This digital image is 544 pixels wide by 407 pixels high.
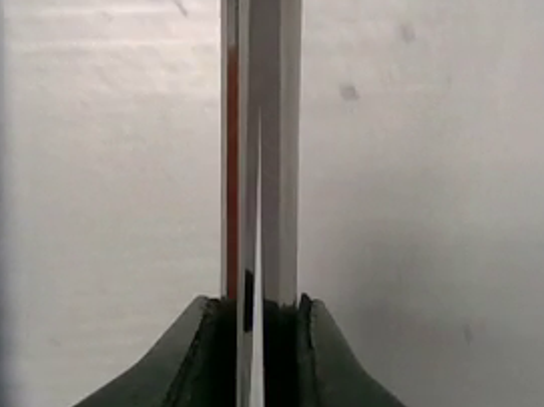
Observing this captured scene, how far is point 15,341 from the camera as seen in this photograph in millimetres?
227

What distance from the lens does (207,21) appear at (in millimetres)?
216

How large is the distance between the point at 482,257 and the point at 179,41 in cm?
10.2

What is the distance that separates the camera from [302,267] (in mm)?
219

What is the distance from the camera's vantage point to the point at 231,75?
0.22m

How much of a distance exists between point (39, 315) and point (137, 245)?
0.04 metres

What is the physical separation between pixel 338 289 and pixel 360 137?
0.04 meters

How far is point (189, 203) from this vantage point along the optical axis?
0.22 m

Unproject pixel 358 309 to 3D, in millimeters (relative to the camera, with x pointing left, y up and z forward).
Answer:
(-24, -30, 218)

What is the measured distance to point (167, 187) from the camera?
0.22 m

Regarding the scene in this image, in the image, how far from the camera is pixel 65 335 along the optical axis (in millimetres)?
226

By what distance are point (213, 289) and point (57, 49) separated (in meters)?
0.08

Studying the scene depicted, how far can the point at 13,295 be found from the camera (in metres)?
0.23

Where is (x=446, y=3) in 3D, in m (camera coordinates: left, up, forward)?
(-0.047, 0.053, 0.210)

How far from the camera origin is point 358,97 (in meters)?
0.21

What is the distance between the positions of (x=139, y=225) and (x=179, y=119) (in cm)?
3.2

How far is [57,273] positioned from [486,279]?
12.1 cm

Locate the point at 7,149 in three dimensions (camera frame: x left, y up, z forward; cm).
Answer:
(7.4, 1.5, 22.3)
